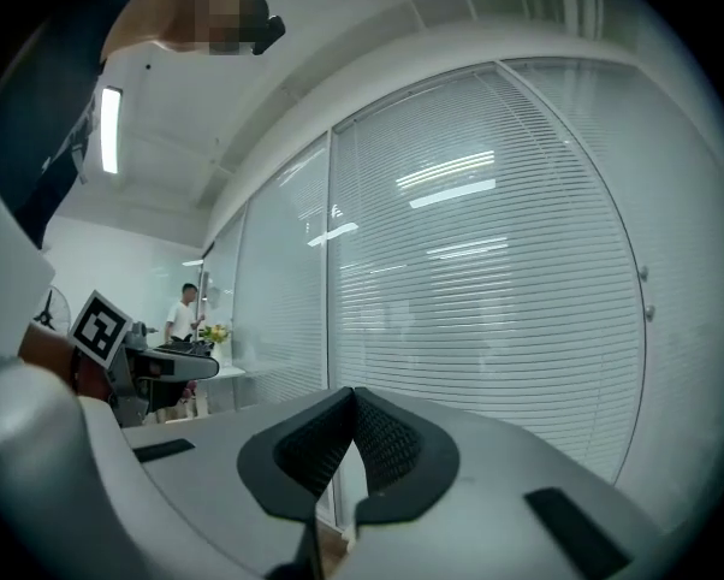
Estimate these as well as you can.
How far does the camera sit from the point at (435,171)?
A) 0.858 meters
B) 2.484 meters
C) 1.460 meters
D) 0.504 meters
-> D)
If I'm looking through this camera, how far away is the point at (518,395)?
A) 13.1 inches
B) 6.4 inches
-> A)
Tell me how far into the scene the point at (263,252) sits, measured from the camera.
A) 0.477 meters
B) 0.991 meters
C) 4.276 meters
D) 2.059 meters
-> B)
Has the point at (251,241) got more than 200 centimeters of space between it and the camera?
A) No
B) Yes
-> A)
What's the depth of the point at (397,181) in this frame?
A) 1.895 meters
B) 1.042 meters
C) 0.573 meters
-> C)
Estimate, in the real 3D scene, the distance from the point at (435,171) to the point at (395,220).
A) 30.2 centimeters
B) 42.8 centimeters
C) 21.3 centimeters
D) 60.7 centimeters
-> C)
